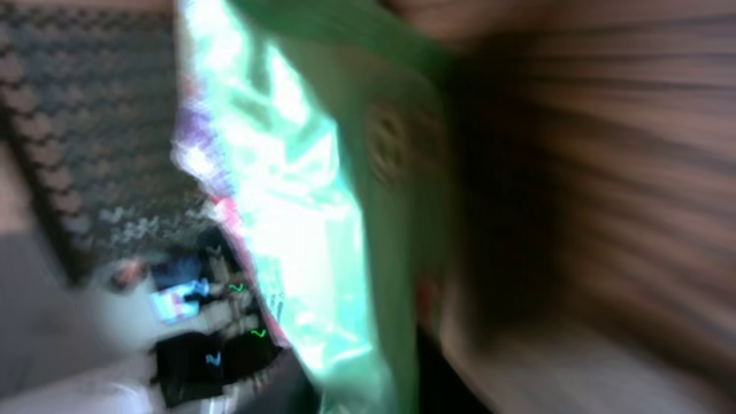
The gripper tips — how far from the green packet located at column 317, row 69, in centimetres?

approx. 6.6 cm

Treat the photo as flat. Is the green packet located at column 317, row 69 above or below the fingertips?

above

